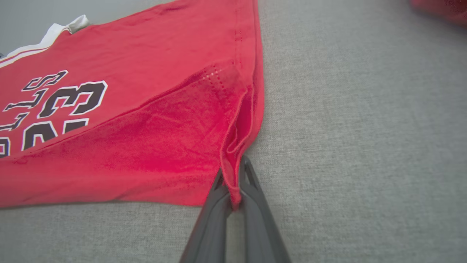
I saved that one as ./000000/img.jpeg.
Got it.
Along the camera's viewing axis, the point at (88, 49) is 8.5 inches out.
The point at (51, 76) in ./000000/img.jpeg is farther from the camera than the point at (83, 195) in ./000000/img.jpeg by 3.3 inches.
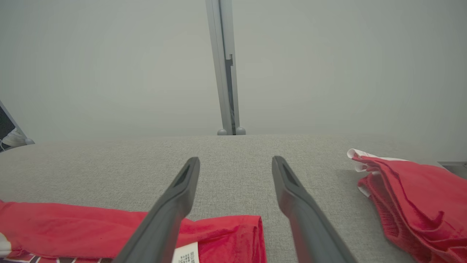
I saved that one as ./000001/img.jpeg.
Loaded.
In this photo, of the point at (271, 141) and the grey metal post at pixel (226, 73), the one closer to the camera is the point at (271, 141).
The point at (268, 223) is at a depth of 8.1 inches.
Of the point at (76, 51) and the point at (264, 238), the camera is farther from the point at (76, 51).
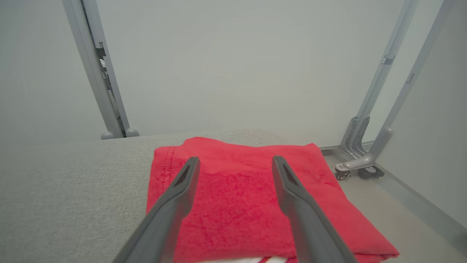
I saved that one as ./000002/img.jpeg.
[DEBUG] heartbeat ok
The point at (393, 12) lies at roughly 23.9 inches from the camera.
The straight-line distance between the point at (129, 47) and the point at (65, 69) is 7.2 inches.
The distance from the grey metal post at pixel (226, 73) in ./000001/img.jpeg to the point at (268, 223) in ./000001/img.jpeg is 21.3 inches.
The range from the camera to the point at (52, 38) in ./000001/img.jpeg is 23.3 inches.
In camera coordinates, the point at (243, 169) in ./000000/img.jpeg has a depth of 3.6 inches.
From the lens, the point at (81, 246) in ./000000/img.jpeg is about 4.3 inches away.
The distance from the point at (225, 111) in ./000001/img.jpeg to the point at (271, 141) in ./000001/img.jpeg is 14.0 inches.
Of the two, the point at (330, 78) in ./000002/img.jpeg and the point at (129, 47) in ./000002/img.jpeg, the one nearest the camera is the point at (129, 47) in ./000002/img.jpeg.
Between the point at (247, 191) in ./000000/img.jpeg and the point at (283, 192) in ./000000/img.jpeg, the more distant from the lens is the point at (283, 192) in ./000000/img.jpeg.
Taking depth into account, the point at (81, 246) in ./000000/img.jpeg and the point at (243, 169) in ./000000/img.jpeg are 4.6 inches apart.
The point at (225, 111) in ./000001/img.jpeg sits 27.1 inches from the camera.
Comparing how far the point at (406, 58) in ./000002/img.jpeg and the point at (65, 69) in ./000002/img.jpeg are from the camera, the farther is the point at (406, 58) in ./000002/img.jpeg.
